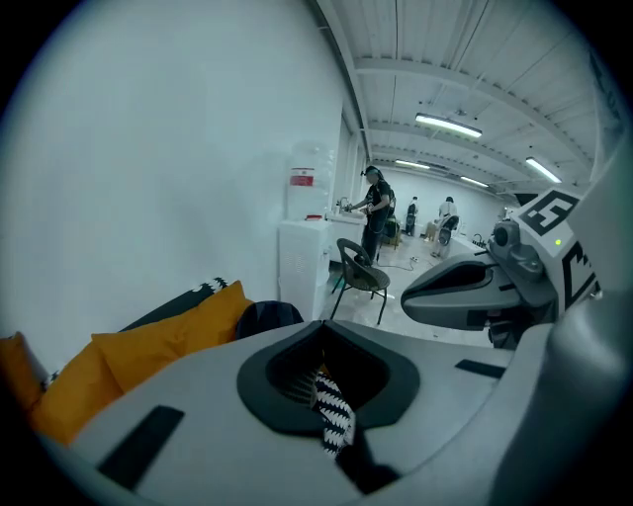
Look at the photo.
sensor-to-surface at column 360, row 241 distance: 183 cm.
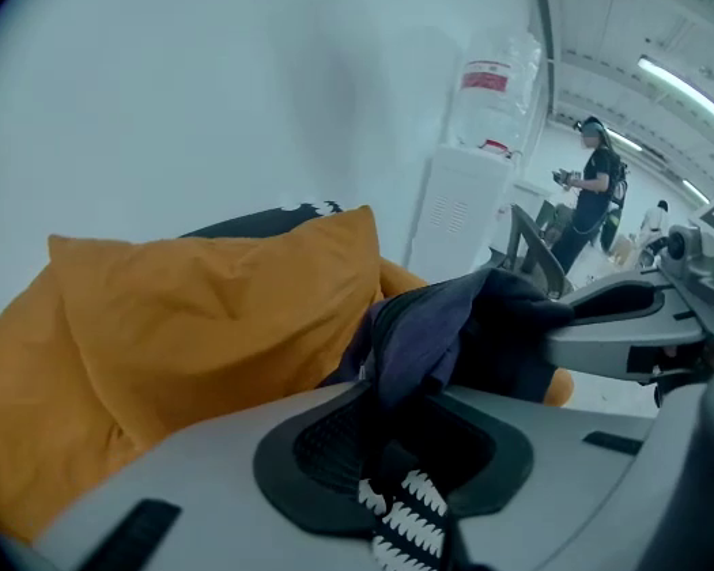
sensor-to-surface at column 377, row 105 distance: 43 cm.
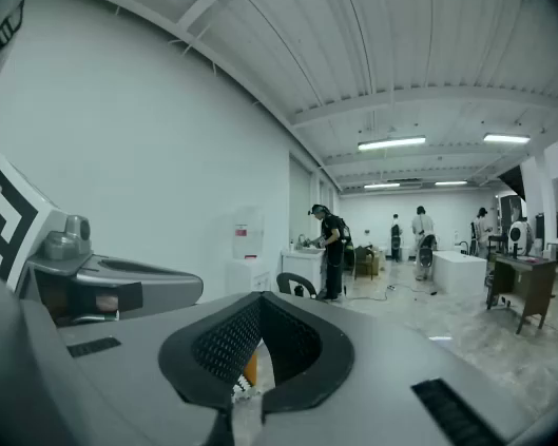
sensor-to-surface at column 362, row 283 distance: 304 cm.
